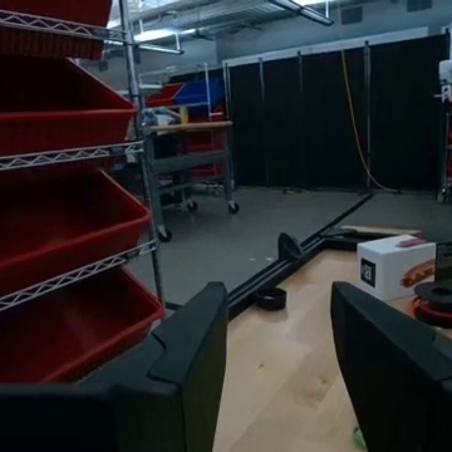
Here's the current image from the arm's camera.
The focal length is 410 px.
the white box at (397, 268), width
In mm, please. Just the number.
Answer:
106
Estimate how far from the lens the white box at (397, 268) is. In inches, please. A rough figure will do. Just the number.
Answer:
22
